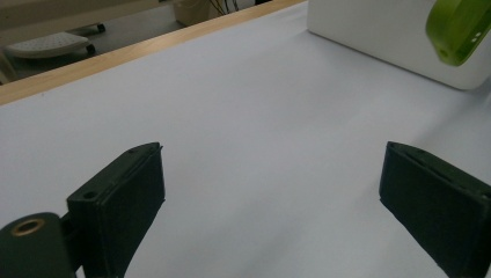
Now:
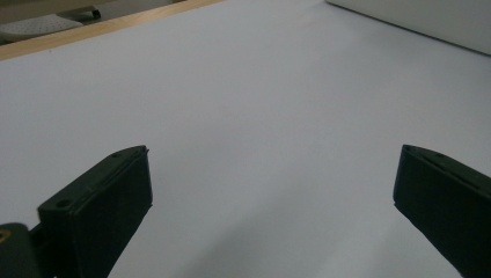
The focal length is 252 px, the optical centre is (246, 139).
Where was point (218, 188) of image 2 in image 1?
[182, 238]
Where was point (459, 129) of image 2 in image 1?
hidden
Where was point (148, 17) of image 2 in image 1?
[139, 51]
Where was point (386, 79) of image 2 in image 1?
[355, 117]
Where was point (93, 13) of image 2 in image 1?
[98, 27]
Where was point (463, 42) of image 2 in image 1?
[434, 76]
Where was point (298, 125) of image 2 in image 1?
[263, 171]
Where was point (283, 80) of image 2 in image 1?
[255, 121]
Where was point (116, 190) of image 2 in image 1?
on the gripper
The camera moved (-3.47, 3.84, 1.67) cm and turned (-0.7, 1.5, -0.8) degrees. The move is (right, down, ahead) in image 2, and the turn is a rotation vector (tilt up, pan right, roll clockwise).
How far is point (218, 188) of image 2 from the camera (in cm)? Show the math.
Same point in image 1: (182, 238)
Lens distortion: small
Without the rotation = (182, 238) rotated by (0.7, -1.5, 0.8) degrees = (174, 234)
Disparity in y = 234 - 188 = 46 px
Pixels from centre = 234 - 139 = 95 px
Depth = (focal length * move down - pixels from centre * move ahead) / disparity = (252 * 3.84 - 95 * 1.67) / 46 = (967.68 - 158.65) / 46 = 809.03 / 46 = 17.6 cm
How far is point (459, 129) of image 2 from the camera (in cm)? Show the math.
Same point in image 1: hidden, so can't triangulate
Estimated depth ~ 21.7 cm
